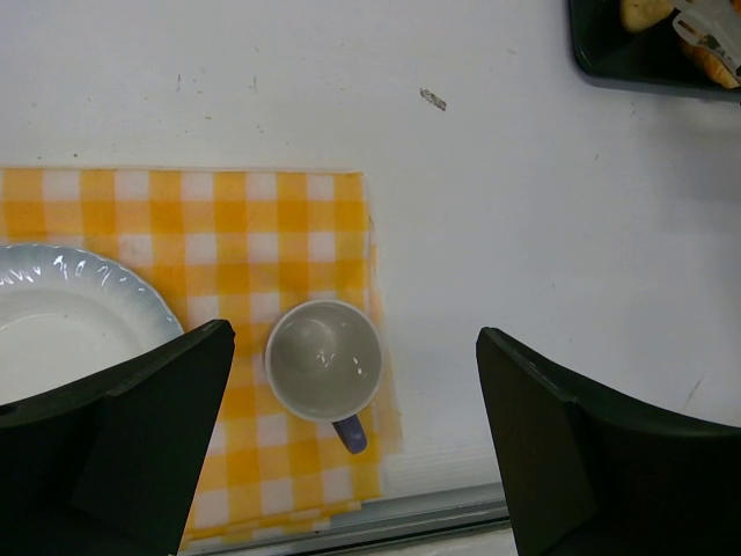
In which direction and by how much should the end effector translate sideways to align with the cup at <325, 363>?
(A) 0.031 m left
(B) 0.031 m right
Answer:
(A)
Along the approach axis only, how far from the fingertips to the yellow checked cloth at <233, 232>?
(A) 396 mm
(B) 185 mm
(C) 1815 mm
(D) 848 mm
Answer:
(B)
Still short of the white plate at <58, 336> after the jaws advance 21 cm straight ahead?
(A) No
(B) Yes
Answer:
(A)
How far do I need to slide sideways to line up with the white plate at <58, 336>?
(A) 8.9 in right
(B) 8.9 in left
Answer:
(B)
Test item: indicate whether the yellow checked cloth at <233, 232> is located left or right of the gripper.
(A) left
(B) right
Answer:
(A)
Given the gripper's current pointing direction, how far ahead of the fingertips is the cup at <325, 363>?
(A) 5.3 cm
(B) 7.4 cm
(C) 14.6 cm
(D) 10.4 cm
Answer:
(D)
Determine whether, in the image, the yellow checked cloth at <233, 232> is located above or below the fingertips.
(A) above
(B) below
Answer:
(A)
